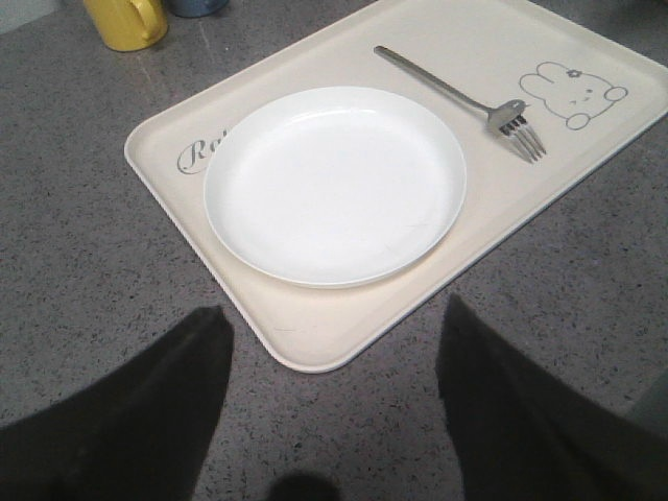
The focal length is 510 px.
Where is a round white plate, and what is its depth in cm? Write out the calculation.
Position in the image: (337, 183)
Endpoints: (205, 186), (464, 186)
Size in pixels = 464 - 205 = 259 px
Actual size ≈ 18.3 cm
Depth = focal length × actual size / size in pixels = 510 × 18.3 / 259 = 36.0 cm
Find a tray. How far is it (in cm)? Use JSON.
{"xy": [592, 93], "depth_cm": 41.5}
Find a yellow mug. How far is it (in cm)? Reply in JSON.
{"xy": [130, 25], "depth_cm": 48.7}
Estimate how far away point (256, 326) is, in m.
0.307
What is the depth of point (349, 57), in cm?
47.4
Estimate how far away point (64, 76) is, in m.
0.496
